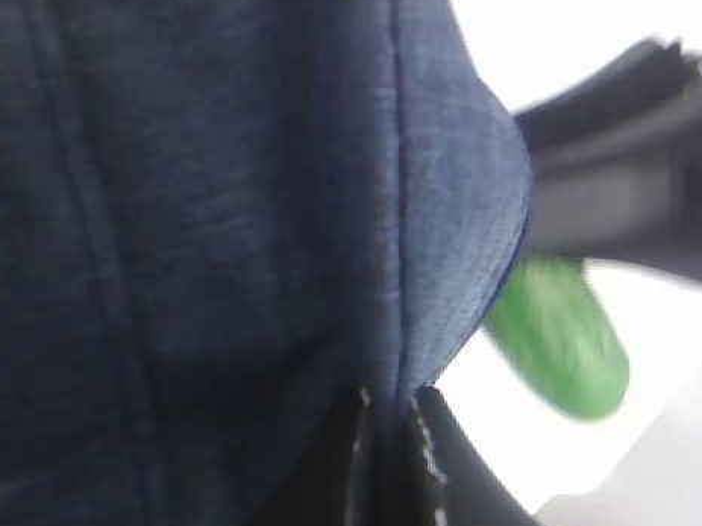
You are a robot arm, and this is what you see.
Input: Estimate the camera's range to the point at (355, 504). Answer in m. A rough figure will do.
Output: Approximately 0.09 m.
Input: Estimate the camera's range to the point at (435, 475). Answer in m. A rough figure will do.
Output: Approximately 0.09 m.
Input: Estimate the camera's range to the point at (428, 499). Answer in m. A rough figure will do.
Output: Approximately 0.08 m.
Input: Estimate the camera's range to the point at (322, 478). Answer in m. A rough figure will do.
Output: Approximately 0.09 m.
